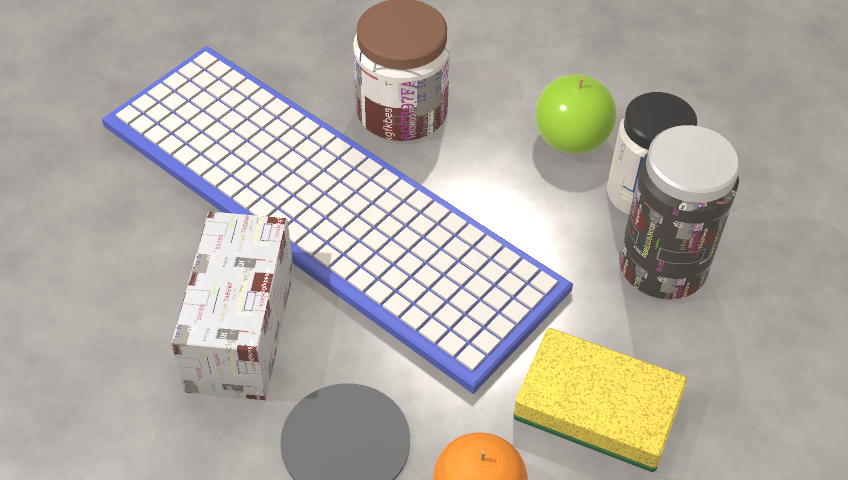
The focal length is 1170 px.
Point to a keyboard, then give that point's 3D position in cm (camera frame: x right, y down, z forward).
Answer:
(345, 215), at (-6.7, -2.1, 99.4)

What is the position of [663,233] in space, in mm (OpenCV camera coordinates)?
(184, -5, 899)

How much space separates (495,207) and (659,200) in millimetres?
186

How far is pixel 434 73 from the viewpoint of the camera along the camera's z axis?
101.3 cm

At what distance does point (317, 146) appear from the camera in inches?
41.06

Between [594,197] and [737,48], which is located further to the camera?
[737,48]

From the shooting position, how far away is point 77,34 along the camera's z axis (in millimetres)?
1154

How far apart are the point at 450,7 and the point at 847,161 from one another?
16.23 inches

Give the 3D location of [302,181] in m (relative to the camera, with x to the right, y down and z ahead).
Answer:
(-0.105, -0.051, 1.017)

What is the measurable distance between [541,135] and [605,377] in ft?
0.85

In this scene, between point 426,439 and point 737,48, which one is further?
point 737,48

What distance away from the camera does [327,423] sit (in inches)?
34.84

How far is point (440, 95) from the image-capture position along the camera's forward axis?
3.422 feet

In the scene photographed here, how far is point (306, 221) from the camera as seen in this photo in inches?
38.96

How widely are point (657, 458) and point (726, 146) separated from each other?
0.24 meters

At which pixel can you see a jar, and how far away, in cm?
(401, 69), 100.1 cm

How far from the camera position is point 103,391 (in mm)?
904

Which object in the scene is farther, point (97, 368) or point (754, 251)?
point (754, 251)

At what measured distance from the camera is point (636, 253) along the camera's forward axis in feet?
3.08
